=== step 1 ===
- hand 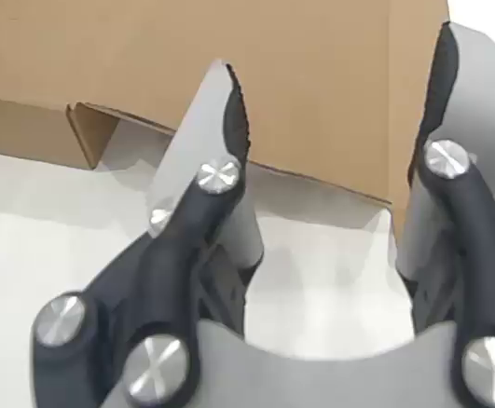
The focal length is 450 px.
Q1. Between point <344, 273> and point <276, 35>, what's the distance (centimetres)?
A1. Straight line: 18.2 cm.

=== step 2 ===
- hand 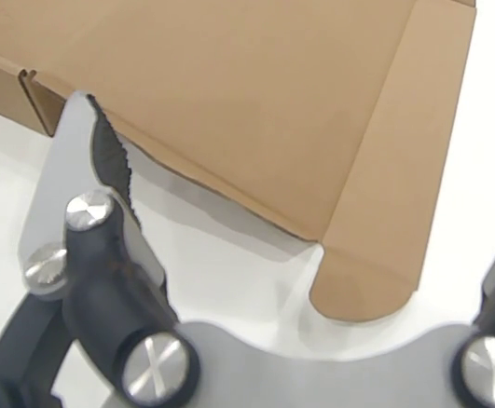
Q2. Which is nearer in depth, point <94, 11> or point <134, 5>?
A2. I'd say point <134, 5>.

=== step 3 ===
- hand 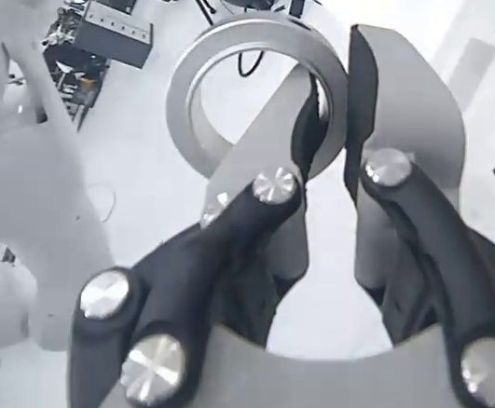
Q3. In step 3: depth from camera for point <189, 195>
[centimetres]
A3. The depth is 298.2 cm.

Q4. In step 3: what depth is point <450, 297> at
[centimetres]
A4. Point <450, 297> sits about 6.8 cm away.

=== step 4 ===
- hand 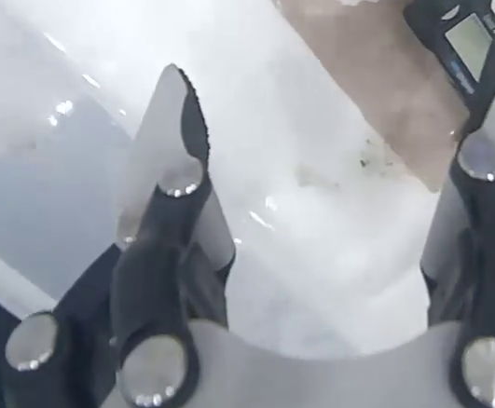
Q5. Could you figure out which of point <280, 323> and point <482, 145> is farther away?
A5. Farther: point <280, 323>

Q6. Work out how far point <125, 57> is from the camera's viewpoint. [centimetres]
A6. It's roughly 20.3 cm from the lens.

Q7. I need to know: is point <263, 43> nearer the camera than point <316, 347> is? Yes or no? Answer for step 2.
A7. No.

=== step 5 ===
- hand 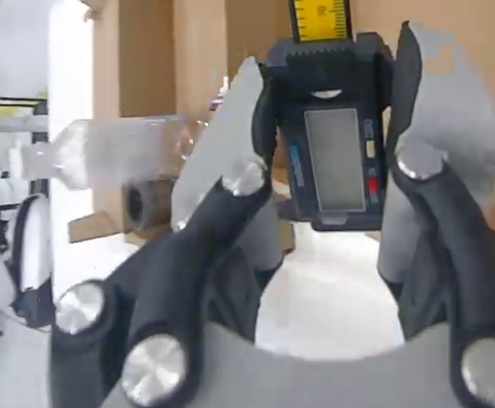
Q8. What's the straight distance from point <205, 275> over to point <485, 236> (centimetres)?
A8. Somewhere around 4.7 cm.

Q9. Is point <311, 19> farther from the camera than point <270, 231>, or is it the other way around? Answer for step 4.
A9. Point <270, 231> is further.

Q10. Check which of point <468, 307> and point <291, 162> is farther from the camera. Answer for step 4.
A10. point <291, 162>

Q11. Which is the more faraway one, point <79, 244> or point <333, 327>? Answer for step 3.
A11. Point <333, 327> is farther.

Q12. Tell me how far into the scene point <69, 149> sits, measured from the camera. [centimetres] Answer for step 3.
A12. Depth: 40.7 cm.

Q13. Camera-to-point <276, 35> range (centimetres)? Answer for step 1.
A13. I'd say 33.7 cm.

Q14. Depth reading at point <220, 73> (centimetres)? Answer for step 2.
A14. Roughly 31.2 cm.

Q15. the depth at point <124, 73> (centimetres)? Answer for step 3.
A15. Close to 575.8 cm.

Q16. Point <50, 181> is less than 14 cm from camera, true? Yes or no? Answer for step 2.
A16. Yes.

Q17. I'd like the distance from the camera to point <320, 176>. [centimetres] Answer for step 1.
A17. Maybe 31.0 cm.

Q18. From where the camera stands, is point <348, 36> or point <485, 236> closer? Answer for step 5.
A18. That's point <485, 236>.

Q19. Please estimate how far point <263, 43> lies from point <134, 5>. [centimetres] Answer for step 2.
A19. Roughly 9.7 cm in a straight line.

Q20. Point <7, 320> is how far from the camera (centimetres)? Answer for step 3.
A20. About 51.6 cm.

